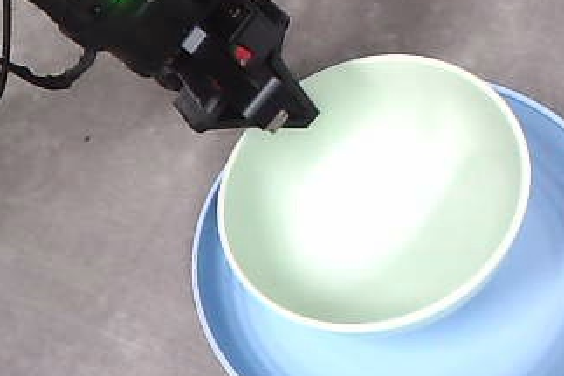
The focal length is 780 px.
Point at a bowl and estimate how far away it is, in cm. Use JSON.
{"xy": [372, 193], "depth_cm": 39.9}
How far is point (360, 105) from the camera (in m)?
0.394
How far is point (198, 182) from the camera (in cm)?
45.1
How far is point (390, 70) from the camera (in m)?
0.380
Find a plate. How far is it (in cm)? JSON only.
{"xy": [557, 327], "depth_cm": 35.4}
